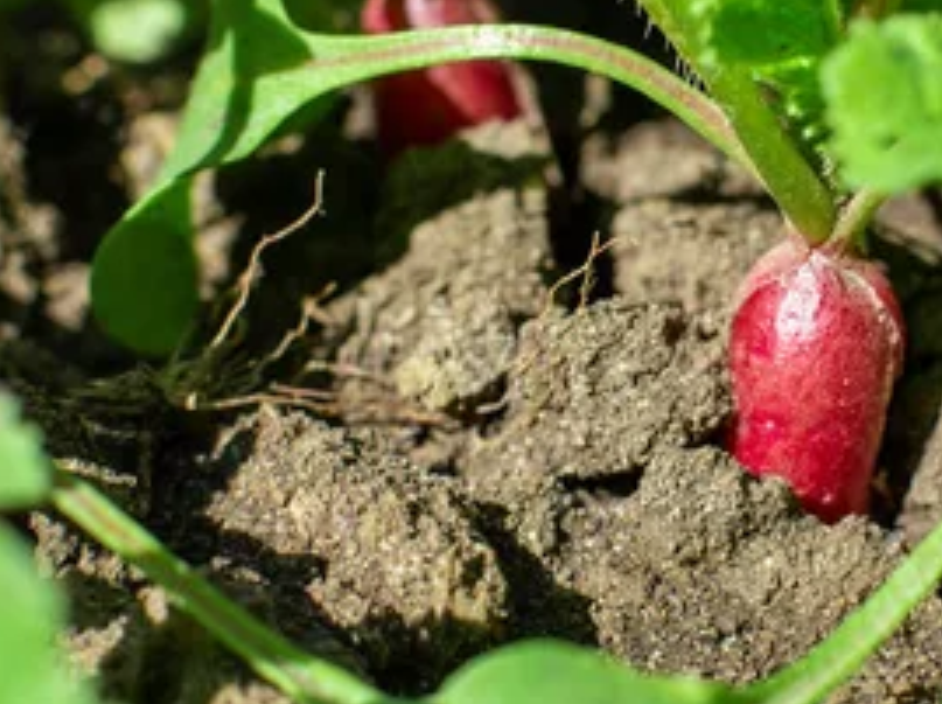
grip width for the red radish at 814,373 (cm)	1.9
